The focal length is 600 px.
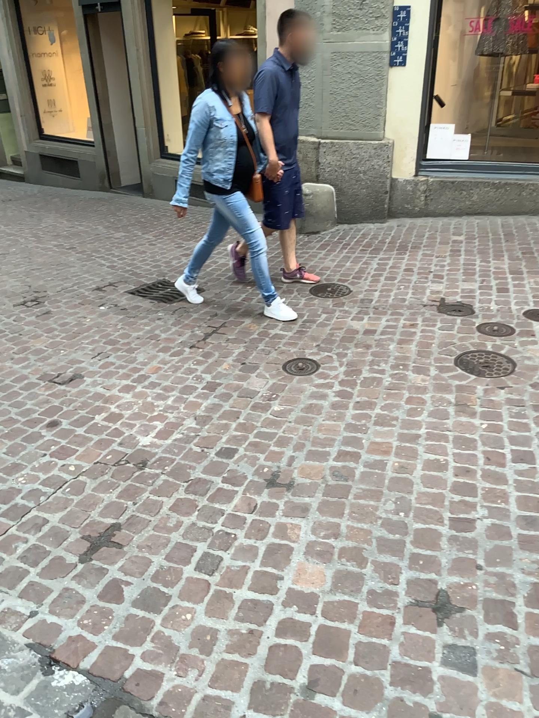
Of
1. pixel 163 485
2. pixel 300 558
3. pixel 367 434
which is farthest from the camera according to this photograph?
pixel 367 434

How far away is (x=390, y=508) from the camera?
6.97 ft

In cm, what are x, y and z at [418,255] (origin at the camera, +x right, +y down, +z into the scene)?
(119, -76, 475)

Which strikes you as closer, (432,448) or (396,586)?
(396,586)

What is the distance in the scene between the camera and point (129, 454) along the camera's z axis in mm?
2521

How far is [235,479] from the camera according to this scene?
2.34m

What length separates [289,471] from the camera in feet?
7.76

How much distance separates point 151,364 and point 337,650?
201 centimetres

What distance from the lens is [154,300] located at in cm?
427

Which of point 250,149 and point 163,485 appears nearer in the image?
point 163,485

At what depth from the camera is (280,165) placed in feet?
13.1

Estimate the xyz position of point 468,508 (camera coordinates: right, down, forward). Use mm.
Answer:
(701, 548, 2100)

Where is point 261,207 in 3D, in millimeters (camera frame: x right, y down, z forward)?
(-49, -975, 4070)

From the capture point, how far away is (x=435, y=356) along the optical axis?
316cm

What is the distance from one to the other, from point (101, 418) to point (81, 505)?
64 centimetres

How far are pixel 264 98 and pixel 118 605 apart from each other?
3.13 meters

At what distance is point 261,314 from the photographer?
3.91 m

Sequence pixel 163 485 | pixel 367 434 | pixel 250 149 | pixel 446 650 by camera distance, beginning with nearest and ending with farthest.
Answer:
pixel 446 650
pixel 163 485
pixel 367 434
pixel 250 149

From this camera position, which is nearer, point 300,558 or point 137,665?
point 137,665

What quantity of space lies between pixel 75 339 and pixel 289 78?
7.02ft

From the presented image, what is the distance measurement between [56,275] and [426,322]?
303 cm

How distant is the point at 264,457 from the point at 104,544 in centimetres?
72

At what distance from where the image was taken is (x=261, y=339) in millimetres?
3533
